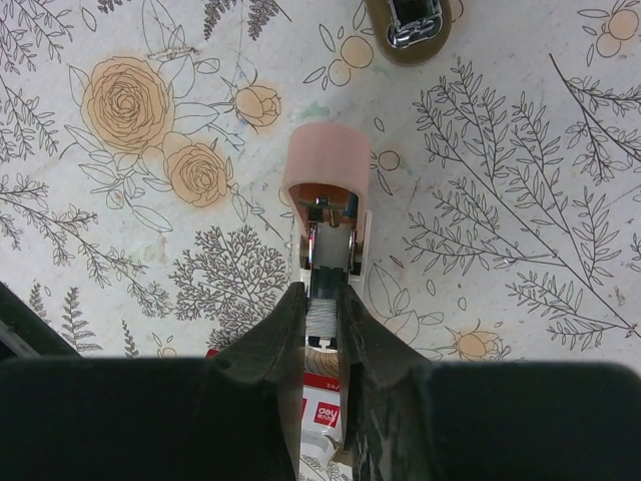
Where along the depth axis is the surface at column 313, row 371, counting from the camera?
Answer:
~18.4 cm.
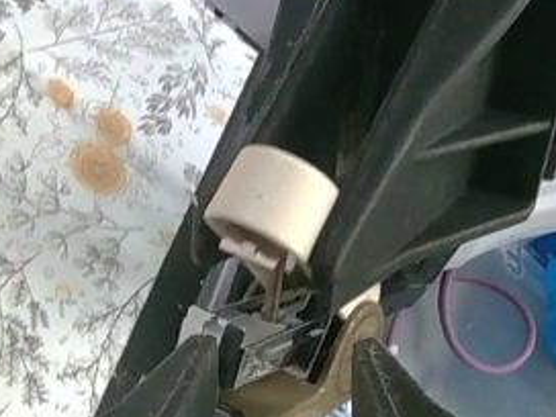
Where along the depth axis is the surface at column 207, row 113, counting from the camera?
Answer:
~60.5 cm.
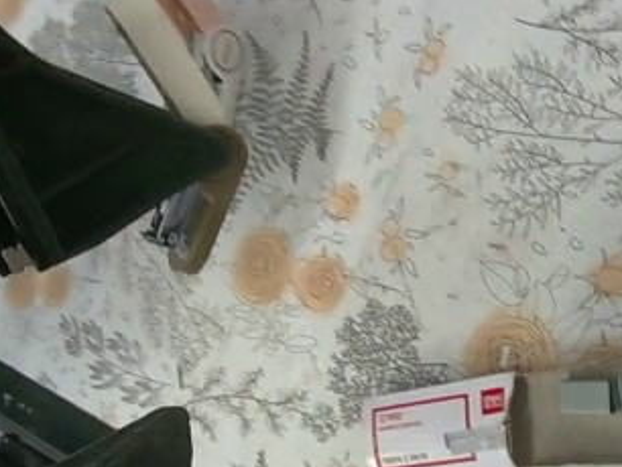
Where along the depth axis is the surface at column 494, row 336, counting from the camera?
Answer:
~31.5 cm.
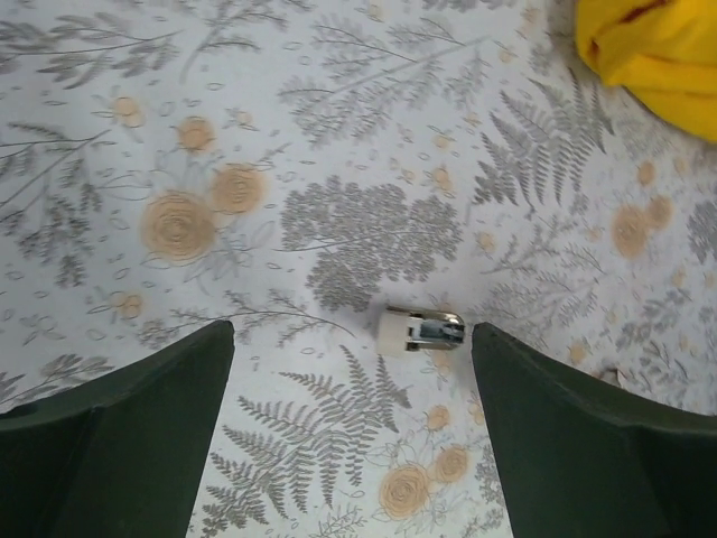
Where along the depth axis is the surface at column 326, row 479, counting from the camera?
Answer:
~29.2 cm.
